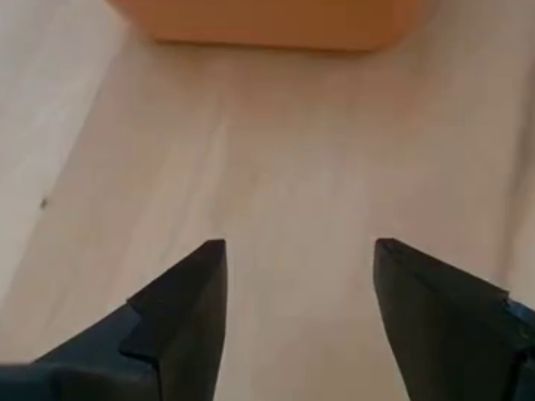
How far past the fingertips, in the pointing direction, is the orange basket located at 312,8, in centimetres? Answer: 9 centimetres
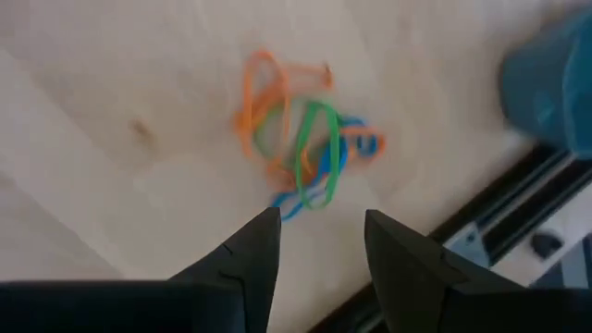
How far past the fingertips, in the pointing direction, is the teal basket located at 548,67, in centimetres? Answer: 14 centimetres
